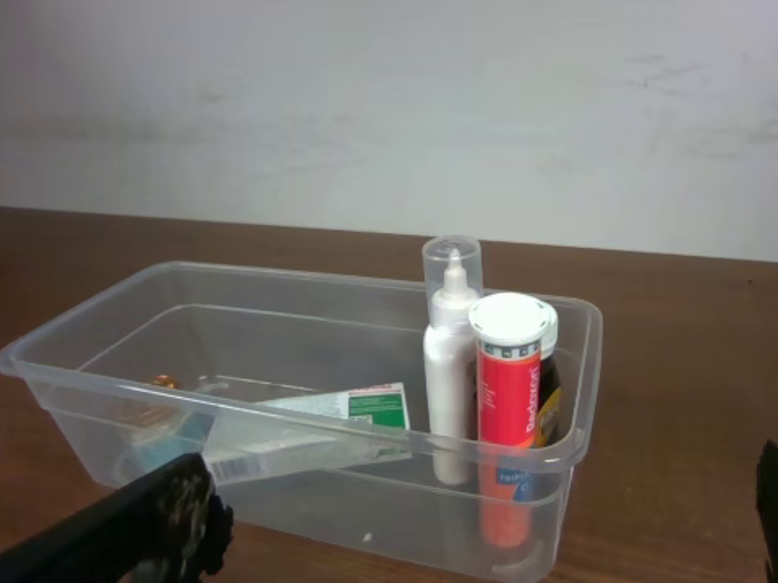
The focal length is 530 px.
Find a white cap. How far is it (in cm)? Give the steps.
Position in the image: (506, 314)
Opposite edges: (469, 319), (548, 319)
Span in the image = 548 − 469 = 79 px
Real span ≈ 3.3 cm
Distance = focal length × real span / span in the image = 530 × 3.3 / 79 = 22.1 cm
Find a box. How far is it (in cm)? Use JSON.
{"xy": [253, 334], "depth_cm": 39.2}
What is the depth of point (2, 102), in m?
0.78
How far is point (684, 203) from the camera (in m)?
0.57
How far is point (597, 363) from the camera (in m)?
0.25
